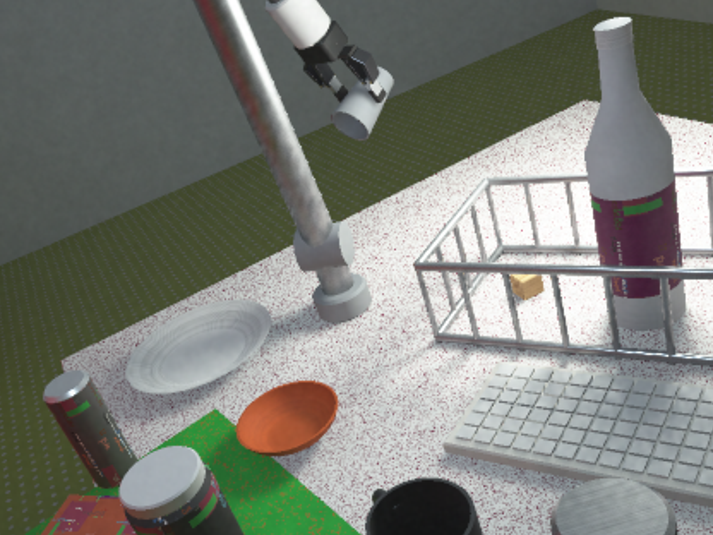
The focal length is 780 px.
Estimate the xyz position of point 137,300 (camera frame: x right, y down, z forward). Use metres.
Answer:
(-0.779, 0.118, 2.740)

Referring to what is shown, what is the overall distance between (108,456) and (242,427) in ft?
0.487

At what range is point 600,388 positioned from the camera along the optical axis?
743mm

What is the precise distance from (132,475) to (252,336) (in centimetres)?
38.2

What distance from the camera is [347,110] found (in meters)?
1.214

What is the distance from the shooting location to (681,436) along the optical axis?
2.176ft

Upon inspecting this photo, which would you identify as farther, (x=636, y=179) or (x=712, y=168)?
(x=712, y=168)

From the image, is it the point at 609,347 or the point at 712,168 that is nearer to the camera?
the point at 609,347

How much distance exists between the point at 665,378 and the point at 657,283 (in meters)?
0.097

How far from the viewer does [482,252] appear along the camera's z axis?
991 millimetres

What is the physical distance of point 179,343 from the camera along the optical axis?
1071 millimetres

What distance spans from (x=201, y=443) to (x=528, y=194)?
19.20 inches

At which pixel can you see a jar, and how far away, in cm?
[184, 522], 62.3 cm

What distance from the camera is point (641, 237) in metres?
0.772

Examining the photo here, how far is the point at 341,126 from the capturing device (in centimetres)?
126.9

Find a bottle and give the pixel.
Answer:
(633,184)

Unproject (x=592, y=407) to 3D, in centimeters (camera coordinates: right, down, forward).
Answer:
(21.3, 12.7, 72.2)

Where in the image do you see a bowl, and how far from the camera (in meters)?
[288, 419], 0.851 meters

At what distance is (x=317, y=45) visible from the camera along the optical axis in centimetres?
114.5

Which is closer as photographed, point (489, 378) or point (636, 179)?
point (636, 179)
